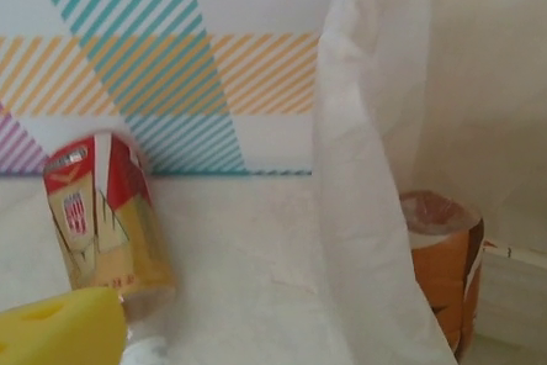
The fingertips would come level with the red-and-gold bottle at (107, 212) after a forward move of 22.0 centimeters.
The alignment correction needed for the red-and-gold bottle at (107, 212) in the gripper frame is 16.5 centimeters to the left and 13.9 centimeters down.
